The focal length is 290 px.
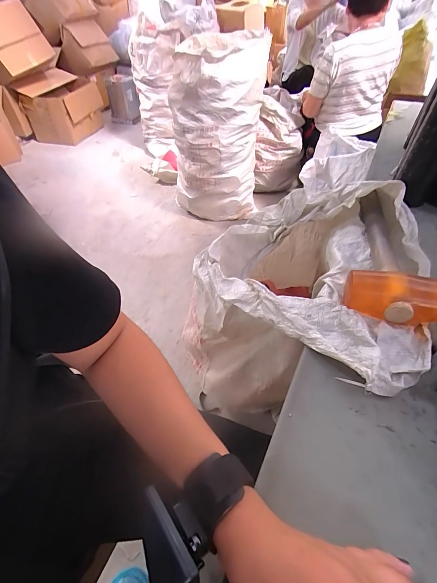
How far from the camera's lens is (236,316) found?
496 mm

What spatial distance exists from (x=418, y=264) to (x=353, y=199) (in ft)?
0.482

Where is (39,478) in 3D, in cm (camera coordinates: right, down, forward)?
(-17.0, 17.7, 28.0)

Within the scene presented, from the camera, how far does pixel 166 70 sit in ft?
6.234

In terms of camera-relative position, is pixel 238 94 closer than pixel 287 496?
No

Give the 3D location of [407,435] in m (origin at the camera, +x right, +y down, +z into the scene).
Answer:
(0.180, 0.136, 0.284)

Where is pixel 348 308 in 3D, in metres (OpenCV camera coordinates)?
(0.159, 0.021, 0.357)

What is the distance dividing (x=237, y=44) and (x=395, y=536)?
67.26 inches

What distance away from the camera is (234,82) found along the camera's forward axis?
123.7cm

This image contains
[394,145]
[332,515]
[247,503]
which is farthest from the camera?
[394,145]

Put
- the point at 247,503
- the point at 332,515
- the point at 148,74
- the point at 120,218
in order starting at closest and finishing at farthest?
the point at 247,503 < the point at 332,515 < the point at 120,218 < the point at 148,74

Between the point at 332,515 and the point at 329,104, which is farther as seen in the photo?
the point at 329,104

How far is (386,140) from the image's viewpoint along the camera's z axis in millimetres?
750

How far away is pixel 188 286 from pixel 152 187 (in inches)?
45.13

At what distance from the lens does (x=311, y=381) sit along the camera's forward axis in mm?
318

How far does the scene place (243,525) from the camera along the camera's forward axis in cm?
19.9

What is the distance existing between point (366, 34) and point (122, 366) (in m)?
1.542

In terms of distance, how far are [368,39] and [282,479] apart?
5.138 ft

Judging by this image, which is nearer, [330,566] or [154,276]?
[330,566]

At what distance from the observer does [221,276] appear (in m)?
0.469

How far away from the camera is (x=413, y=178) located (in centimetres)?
51.3

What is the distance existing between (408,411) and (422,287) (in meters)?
0.140

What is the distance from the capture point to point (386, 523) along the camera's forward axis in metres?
0.240
